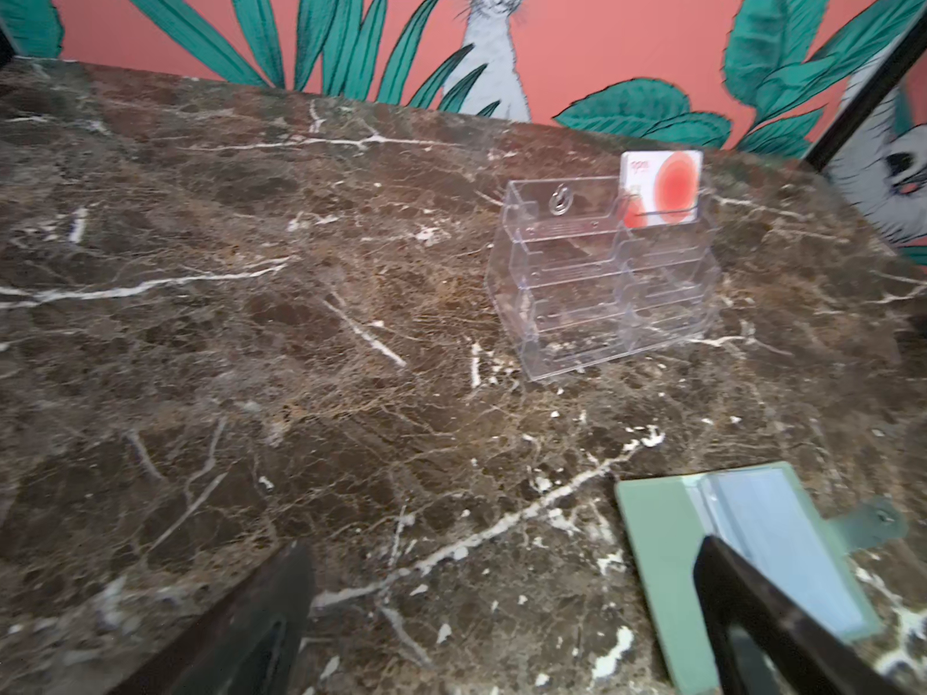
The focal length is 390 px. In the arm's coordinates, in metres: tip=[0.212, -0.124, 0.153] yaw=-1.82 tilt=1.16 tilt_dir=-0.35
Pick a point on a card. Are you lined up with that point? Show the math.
Card: pixel (659, 177)
Going straight down, the gripper lands at: (431, 625)
Error right in the image ≈ 0.152 m
Error up in the image ≈ 0.285 m
Image right, in the arm's axes = (cos(yaw), sin(yaw)) = (cos(-1.82), sin(-1.82)) = (-0.247, -0.969)
Image up, in the arm's axes = (-sin(yaw), cos(yaw)) = (0.969, -0.247)
Move = error right × image right + error up × image up = 0.152 × (-0.247, -0.969) + 0.285 × (0.969, -0.247) = (0.239, -0.218) m
Target = tip + move = (0.212, -0.124) + (0.239, -0.218) = (0.451, -0.342) m
Distance to move = √(0.239² + (-0.218)²) = 0.323 m
Lined up (within 0.02 m)? 0.323 ≥ 0.02, so no
